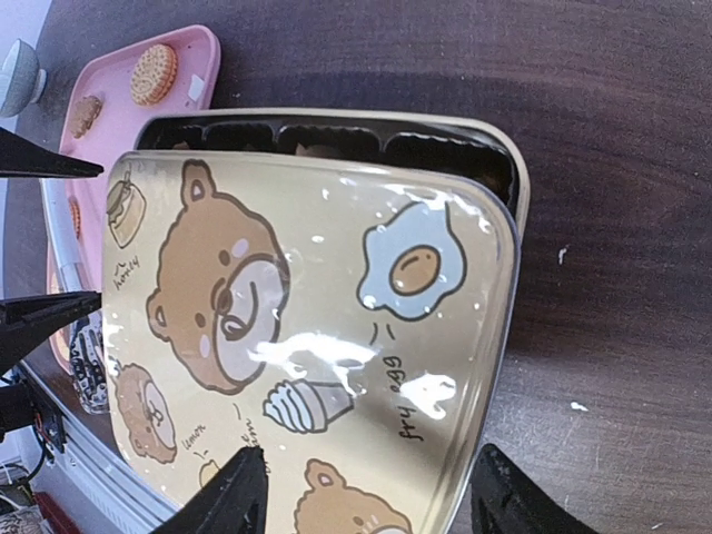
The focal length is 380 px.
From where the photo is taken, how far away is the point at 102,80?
268mm

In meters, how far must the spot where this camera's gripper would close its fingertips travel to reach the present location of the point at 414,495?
0.028

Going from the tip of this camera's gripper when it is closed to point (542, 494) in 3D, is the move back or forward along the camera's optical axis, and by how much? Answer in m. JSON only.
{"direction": "back", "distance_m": 0.029}

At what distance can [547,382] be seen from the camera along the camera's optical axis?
147 mm

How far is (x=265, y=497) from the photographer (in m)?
0.094

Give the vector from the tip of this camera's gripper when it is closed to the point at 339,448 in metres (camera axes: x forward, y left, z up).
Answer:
(0.024, 0.009, -0.007)

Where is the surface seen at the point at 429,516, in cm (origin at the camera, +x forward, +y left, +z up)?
(10.4, -2.2, -8.3)

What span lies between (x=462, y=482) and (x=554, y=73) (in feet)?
0.547

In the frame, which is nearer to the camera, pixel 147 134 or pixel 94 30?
pixel 147 134

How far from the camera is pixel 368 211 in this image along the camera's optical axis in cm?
10.4

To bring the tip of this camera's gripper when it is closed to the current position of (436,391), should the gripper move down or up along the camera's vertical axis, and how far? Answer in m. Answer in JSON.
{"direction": "up", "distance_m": 0.019}

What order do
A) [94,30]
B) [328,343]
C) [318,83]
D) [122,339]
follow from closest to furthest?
[328,343] < [122,339] < [318,83] < [94,30]

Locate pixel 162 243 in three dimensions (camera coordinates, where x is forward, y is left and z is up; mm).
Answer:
(144, 83, 9)

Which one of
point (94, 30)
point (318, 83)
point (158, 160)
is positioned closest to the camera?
point (158, 160)

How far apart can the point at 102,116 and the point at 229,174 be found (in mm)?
253

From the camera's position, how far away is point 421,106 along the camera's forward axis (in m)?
0.164

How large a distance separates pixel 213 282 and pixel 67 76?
0.412m

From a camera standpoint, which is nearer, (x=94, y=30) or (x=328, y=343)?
(x=328, y=343)

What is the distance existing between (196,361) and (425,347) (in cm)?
9.6

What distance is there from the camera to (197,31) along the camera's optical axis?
20.8cm

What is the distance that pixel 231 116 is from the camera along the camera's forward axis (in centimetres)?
14.0

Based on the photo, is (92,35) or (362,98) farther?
(92,35)

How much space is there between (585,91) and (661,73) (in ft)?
0.138

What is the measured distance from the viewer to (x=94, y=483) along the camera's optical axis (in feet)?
1.039

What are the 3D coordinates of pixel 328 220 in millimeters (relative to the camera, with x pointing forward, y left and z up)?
(110, 10, 13)

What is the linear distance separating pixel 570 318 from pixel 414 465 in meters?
0.091

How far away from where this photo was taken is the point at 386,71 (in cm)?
16.9
